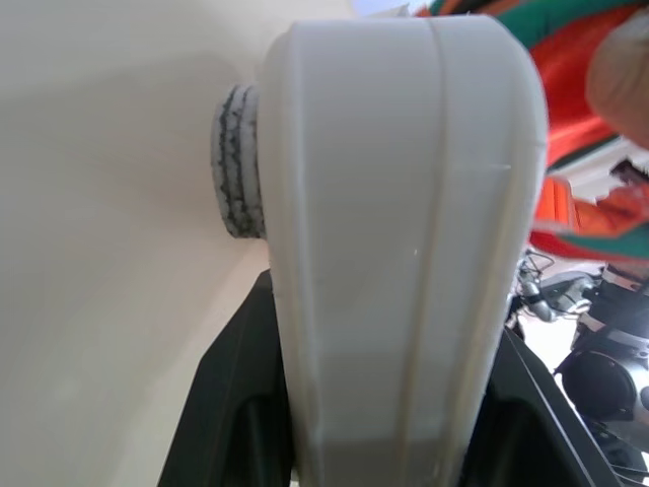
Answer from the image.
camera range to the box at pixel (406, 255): 0.06 m
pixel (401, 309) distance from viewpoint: 0.06 m
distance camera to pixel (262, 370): 0.06 m
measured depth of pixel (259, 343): 0.07 m
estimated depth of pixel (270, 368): 0.06 m
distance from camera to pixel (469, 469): 0.06 m
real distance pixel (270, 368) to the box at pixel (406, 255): 0.03 m
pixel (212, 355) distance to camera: 0.06 m
